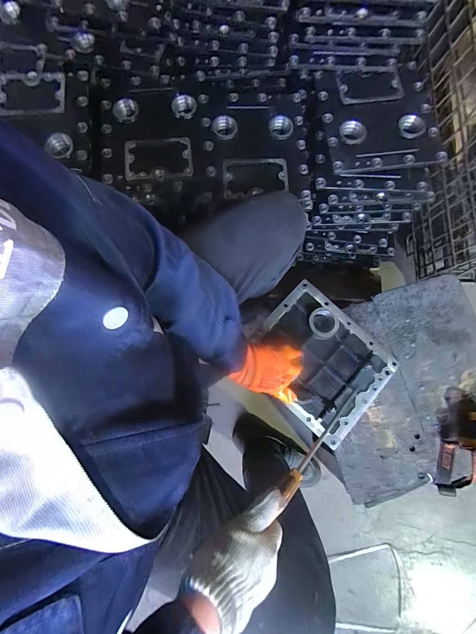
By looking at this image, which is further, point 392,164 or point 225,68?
point 225,68

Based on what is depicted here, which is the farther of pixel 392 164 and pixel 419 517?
pixel 419 517

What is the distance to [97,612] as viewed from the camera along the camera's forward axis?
16.8 centimetres

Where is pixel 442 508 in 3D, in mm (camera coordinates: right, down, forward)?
(547, 512, 802)

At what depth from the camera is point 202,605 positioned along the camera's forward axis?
256 mm

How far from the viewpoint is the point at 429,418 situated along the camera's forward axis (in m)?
0.57

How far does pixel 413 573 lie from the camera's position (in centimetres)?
77.7

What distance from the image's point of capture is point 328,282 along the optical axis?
814mm

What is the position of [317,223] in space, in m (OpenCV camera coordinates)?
(0.174, -0.206, 0.662)

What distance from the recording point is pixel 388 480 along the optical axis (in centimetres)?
54.8

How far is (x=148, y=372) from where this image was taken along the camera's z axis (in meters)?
0.22

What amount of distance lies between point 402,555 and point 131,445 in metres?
0.95

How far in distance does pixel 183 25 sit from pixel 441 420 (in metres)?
0.94

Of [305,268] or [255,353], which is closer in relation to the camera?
[255,353]

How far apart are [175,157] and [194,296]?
0.38m

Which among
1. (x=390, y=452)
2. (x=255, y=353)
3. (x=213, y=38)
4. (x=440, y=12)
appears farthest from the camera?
(x=440, y=12)

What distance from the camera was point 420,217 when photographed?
74.5 centimetres

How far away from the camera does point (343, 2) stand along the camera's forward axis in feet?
1.64

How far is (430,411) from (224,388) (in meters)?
0.56

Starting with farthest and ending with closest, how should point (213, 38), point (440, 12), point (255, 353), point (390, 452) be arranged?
point (440, 12), point (213, 38), point (390, 452), point (255, 353)

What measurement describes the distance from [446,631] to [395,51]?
1.33 m

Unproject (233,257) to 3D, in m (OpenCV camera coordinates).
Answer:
(-0.006, -0.085, 0.430)

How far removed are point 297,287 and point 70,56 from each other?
677mm
